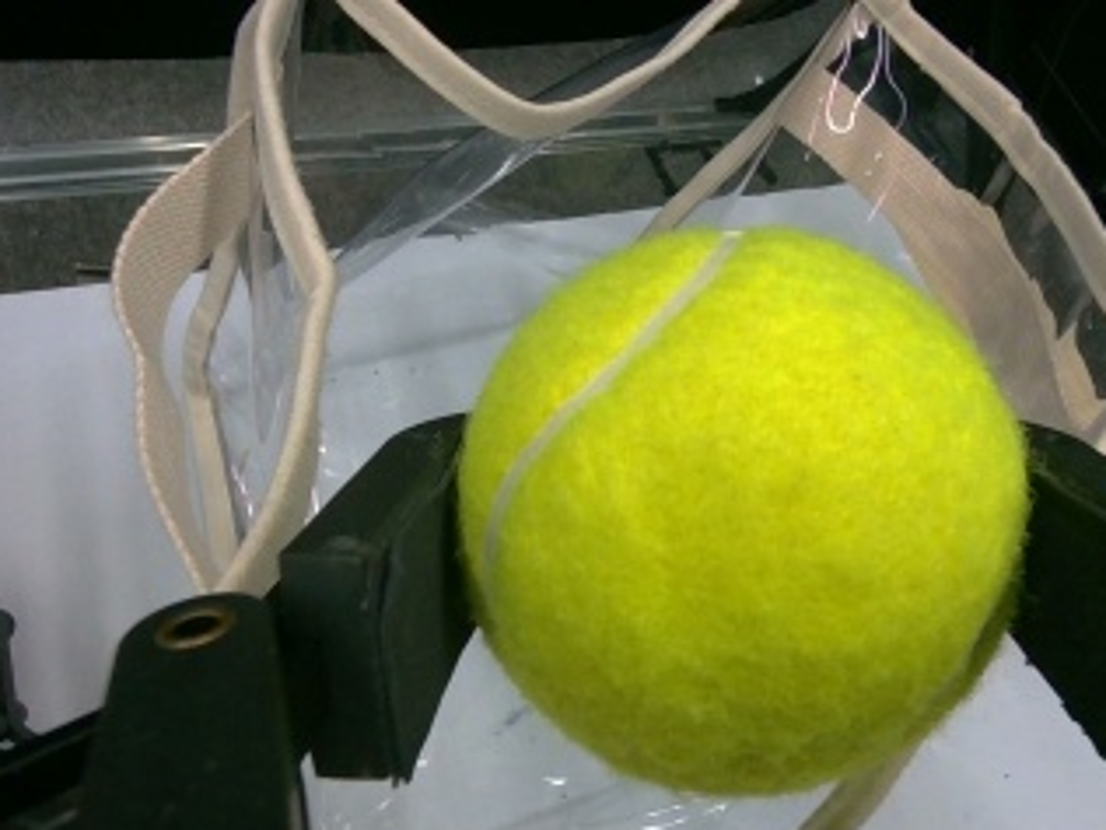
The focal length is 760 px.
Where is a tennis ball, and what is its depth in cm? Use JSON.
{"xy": [743, 457], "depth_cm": 6.8}
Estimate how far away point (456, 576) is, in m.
0.084
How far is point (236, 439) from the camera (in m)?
0.312
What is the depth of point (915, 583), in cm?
7.0
